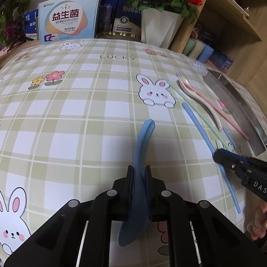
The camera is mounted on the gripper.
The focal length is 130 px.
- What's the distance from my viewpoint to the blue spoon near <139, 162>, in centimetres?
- 14.0 centimetres.
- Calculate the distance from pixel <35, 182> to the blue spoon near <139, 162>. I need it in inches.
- 4.9 inches.
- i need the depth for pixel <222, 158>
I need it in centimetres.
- 15.3 centimetres.
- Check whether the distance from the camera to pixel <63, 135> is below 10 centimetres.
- No.
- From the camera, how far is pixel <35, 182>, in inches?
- 4.0 inches.
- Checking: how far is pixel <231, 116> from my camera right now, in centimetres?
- 25.7 centimetres.
